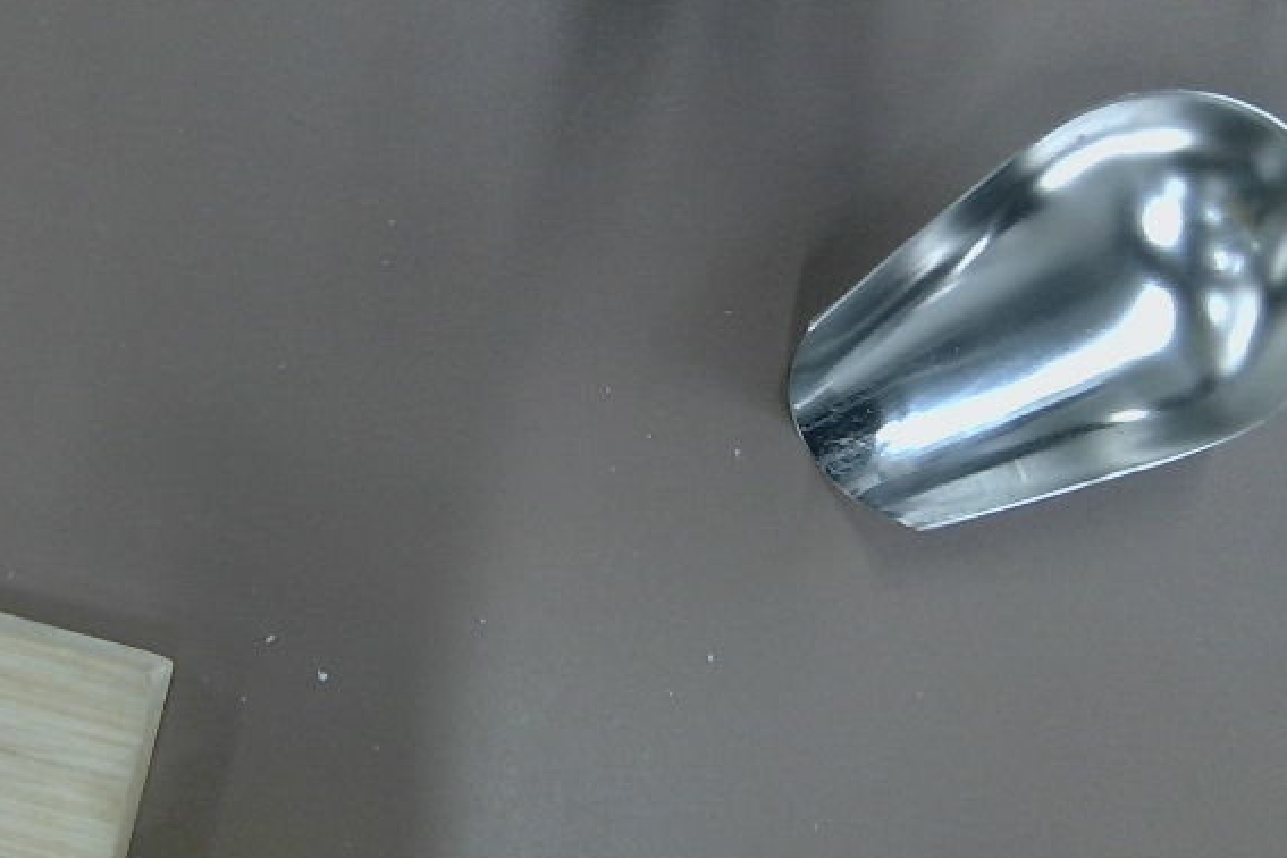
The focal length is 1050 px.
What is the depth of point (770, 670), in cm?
32.0
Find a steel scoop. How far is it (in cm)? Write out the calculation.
Pixel: (1052, 307)
Endpoints: (1007, 161), (1099, 482)
Size in the image = √((1099 - 1007)² + (482 - 161)²) = 334 px
Physical size ≈ 9.6 cm
Depth = focal length × physical size / size in the image = 1050 × 9.6 / 334 = 30.2 cm
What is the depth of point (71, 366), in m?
0.319
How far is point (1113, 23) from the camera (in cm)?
31.9
